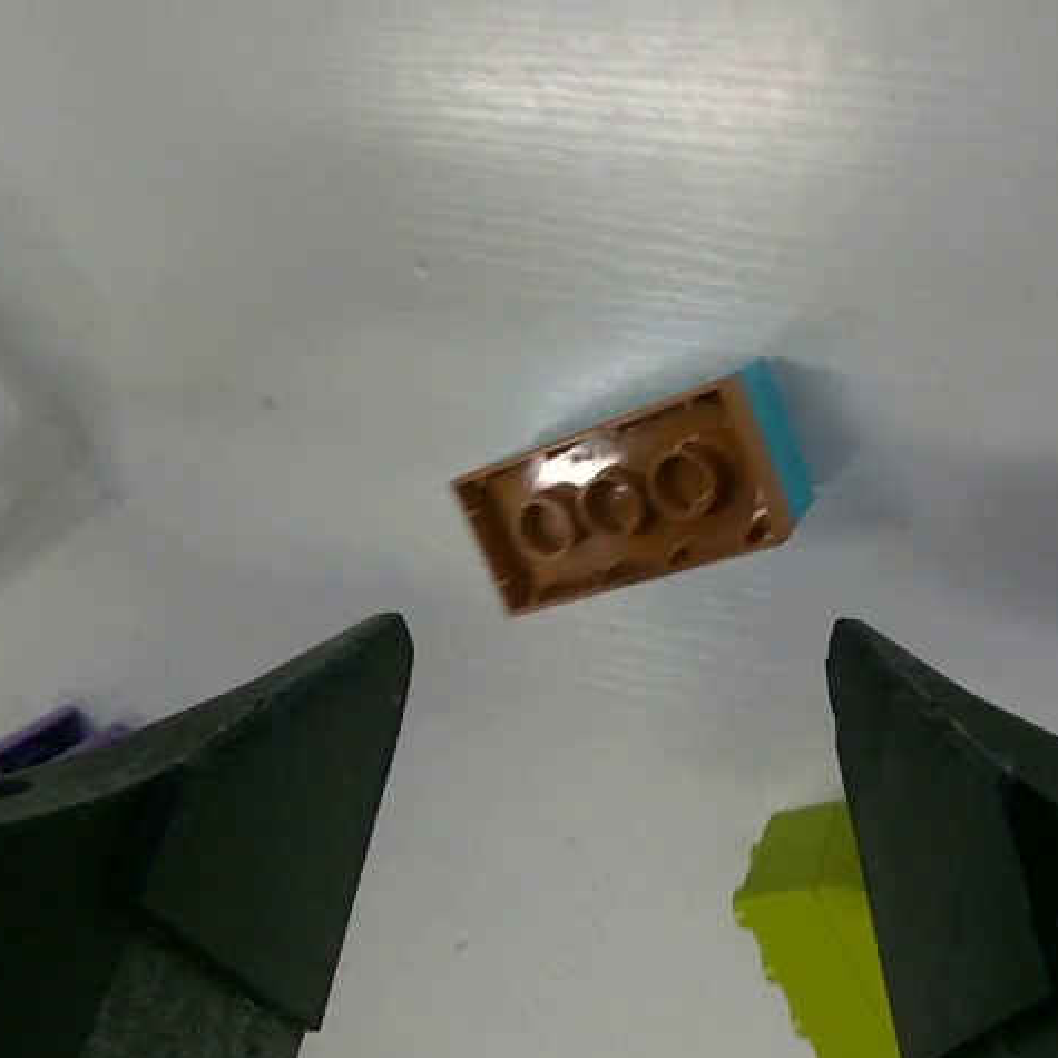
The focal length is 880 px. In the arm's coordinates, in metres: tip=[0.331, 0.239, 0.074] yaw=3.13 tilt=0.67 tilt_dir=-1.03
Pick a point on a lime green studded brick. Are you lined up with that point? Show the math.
Lime green studded brick: pixel (802, 907)
Where the gripper would land if it went straight down: (667, 588)
Error right in the image ≈ 0.030 m
Error up in the image ≈ -0.071 m
Image right, in the arm's axes = (cos(yaw), sin(yaw)) = (cos(3.13), sin(3.13)) = (-1.000, 0.012)
Image up, in the arm's axes = (-sin(yaw), cos(yaw)) = (-0.012, -1.000)
Move = error right * image right + error up * image up = 0.030 * (-1.000, 0.012) + (-0.071) * (-0.012, -1.000) = (-0.029, 0.071) m
Goal = tip + move = (0.331, 0.239) + (-0.029, 0.071) = (0.302, 0.310) m
Distance to move = sqrt((-0.029)^2 + 0.071^2) = 0.077 m
Lined up (within 0.02 m)? 0.077 >= 0.02, so no
